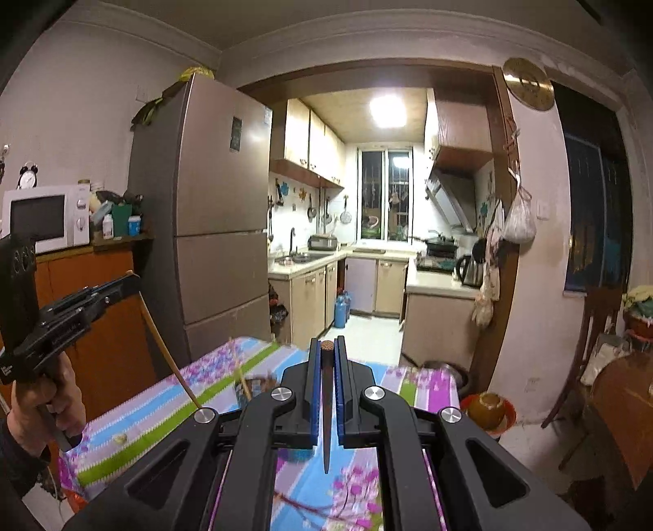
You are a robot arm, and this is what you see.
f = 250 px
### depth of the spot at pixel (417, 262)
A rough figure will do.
I'd say 207 centimeters.

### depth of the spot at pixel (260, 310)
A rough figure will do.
I'd say 132 centimeters.

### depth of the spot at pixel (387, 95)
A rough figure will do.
I'd say 176 centimeters.

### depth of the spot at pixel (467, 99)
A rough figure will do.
I'd say 110 centimeters.

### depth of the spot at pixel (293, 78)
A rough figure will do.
I'd say 118 centimeters.

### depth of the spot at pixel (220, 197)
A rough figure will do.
I'd say 97 centimeters.

